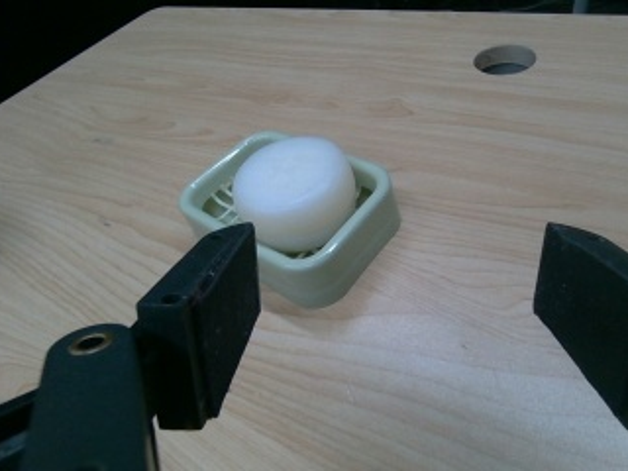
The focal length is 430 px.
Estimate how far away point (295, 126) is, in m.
0.352
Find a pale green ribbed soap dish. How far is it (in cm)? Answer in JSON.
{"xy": [313, 277], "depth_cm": 21.3}
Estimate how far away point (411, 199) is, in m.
0.270
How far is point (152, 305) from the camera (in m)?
0.066
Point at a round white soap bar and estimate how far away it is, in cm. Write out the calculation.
Location: (295, 177)
Endpoints: (234, 195), (354, 195)
Apparent size = 354 - 234 = 120 px
Physical size ~ 6.3 cm
Depth = focal length * physical size / apparent size = 430 * 6.3 / 120 = 22.6 cm
